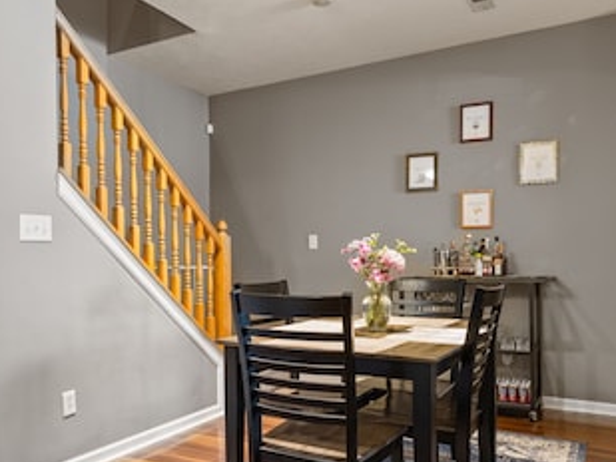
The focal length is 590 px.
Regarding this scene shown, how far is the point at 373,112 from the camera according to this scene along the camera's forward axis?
16.2 ft

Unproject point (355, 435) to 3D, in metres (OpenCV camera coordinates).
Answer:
(0.15, 0.64, 1.80)

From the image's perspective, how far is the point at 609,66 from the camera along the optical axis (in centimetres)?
408

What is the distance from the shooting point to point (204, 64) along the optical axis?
4895mm

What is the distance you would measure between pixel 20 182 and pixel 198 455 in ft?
5.63

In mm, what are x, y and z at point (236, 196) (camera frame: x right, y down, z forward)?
(-691, -320, 5587)

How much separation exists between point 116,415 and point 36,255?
40.0 inches

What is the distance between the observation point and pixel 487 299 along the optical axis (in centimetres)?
231

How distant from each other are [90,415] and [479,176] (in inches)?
124

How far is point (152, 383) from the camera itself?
345 cm

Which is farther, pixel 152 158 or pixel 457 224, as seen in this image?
pixel 457 224

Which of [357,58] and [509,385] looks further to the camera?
[357,58]

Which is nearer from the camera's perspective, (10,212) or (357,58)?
(10,212)

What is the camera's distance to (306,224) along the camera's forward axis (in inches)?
206

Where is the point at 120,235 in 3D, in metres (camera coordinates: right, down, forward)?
(-1.06, 0.03, 3.29)

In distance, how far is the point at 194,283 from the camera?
4.53 m

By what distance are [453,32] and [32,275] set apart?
3.24 m

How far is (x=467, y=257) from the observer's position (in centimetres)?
440

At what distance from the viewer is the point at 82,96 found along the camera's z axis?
10.5ft

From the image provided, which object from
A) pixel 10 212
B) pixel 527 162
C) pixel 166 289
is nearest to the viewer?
pixel 10 212

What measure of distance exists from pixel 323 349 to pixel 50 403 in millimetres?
1683

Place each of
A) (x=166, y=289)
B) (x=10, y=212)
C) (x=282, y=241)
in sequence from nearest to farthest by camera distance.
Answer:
1. (x=10, y=212)
2. (x=166, y=289)
3. (x=282, y=241)

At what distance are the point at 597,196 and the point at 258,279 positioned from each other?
115 inches
